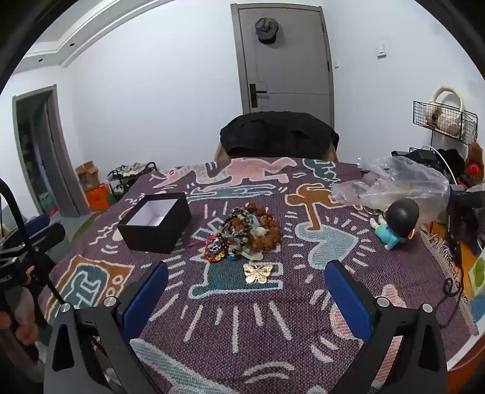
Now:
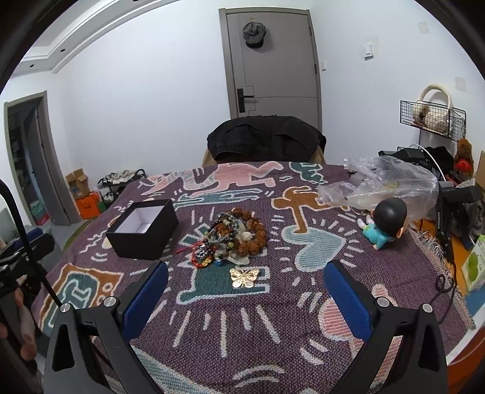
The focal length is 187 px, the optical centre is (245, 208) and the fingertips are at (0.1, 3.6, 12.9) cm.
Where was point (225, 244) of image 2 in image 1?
[240, 239]
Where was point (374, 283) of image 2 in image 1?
[385, 283]
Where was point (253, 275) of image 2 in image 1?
[266, 271]
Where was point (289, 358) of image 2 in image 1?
[299, 355]
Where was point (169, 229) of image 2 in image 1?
[182, 223]
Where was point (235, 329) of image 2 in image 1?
[247, 325]
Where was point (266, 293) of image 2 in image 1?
[280, 289]
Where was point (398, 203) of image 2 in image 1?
[411, 204]
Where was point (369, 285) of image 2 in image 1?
[380, 285]
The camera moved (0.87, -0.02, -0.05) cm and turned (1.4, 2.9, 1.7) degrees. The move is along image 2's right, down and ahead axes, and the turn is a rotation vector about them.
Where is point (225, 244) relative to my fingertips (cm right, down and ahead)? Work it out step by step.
Match in image 1: (240, 239)
Lens distortion: small
With the camera's turn undone = (240, 239) rotated by (-1.4, -2.9, -1.7) degrees = (231, 244)
Shift in x = 231 - 225 = 6 px, too small to triangulate
Estimated depth ≈ 28.4 cm
Right of the camera = (x - centre x) * depth / focal length = (225 - 245) * 28.4 / 187 = -3.0 cm
Down from the camera = (y - centre y) * depth / focal length = (244 - 208) * 28.4 / 187 = 5.5 cm
From the fingertips = (right, down, depth) - fingertips = (-3.0, 5.5, 28.4) - (0.1, 3.6, 12.9) = (-3.1, 1.9, 15.5) cm
Between the fingers? no
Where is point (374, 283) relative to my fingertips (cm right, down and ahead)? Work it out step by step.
Match in image 1: (385, 283)
Lens distortion: too large to triangulate
Estimated depth ≈ 19.8 cm
Right of the camera ≈ 17.8 cm
Down from the camera ≈ 10.4 cm
From the fingertips = (right, down, depth) - fingertips = (17.8, 10.4, 19.8) - (0.1, 3.6, 12.9) = (17.7, 6.8, 6.9) cm
Between the fingers? no
